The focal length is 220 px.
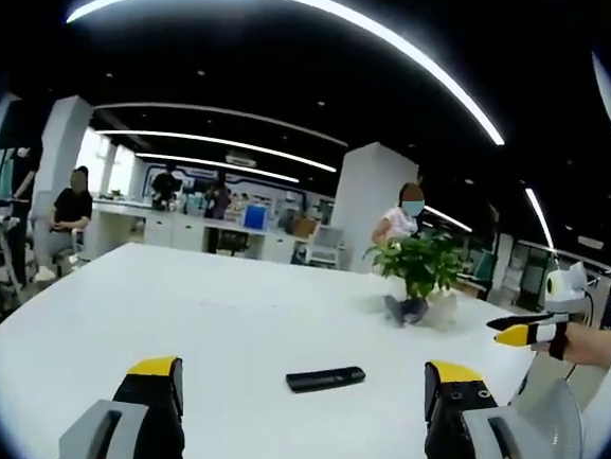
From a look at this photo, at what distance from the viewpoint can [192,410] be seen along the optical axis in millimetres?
195

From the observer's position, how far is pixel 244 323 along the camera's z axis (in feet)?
1.58

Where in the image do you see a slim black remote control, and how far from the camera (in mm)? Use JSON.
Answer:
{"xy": [325, 380], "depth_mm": 317}

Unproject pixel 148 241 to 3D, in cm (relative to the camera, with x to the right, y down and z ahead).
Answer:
(-177.5, 9.1, 208.8)

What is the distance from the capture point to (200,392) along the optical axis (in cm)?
23.6

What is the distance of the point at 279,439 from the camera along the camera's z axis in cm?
18.7

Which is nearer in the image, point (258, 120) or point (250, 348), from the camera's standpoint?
point (250, 348)

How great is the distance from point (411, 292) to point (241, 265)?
73.9 cm

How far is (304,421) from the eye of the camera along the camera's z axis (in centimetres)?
22.8

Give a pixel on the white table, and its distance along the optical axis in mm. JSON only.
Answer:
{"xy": [168, 317], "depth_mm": 410}

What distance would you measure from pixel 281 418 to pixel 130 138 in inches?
221.87

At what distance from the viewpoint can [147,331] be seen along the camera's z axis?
33.1 cm

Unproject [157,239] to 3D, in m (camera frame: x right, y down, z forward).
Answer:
(-1.665, 0.071, 2.121)

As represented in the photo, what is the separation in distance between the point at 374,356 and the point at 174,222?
242.9 cm

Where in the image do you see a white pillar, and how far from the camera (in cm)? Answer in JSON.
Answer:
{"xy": [364, 195], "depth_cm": 303.0}

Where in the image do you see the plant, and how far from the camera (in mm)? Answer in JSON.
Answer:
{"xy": [419, 266], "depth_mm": 707}

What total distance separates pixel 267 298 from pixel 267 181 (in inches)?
182.08

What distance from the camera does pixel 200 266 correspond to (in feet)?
2.76

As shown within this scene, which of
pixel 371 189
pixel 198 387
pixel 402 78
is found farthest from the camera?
pixel 371 189

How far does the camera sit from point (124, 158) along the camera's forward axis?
3.64 m
